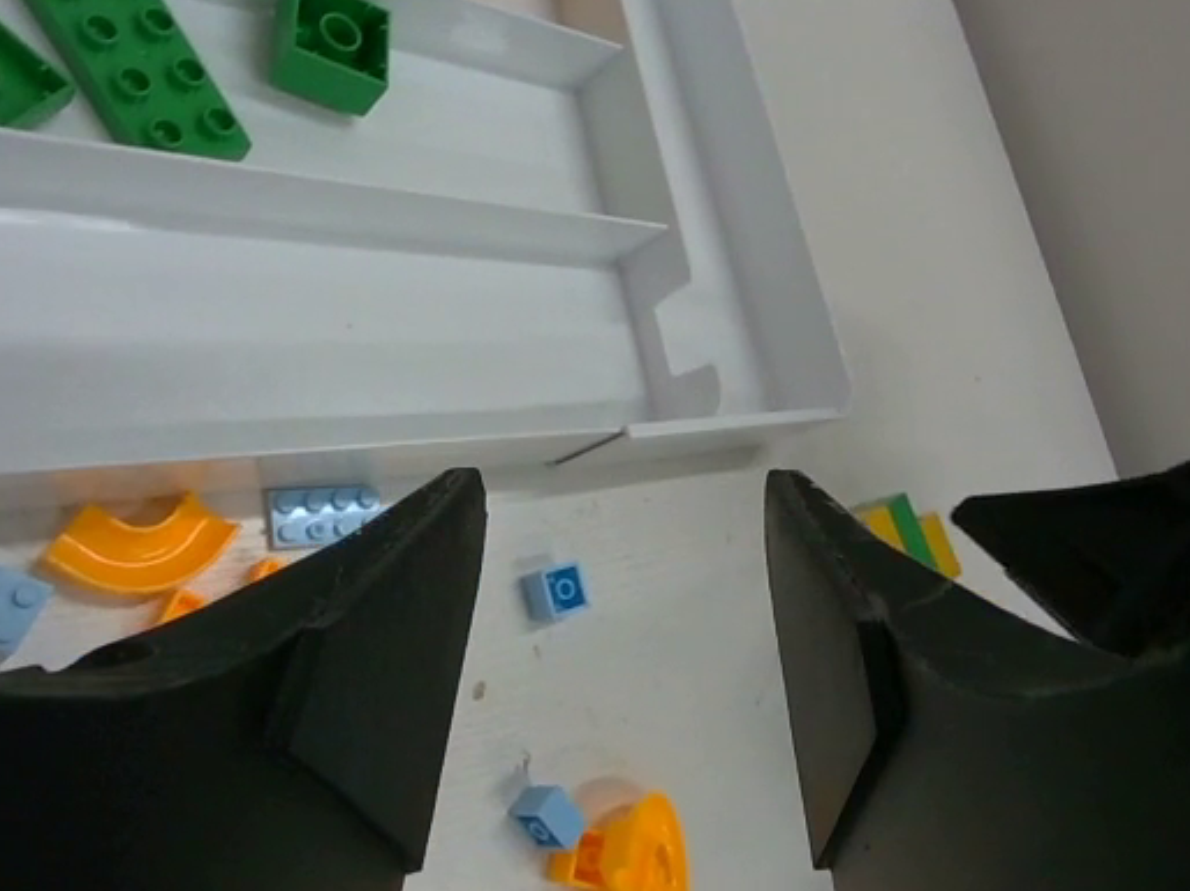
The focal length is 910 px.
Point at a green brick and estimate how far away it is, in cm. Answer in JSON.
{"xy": [98, 5], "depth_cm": 24.6}
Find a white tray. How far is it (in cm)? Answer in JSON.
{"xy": [535, 262], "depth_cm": 33.5}
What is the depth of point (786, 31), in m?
0.540
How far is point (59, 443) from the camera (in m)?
0.215
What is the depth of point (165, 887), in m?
0.061
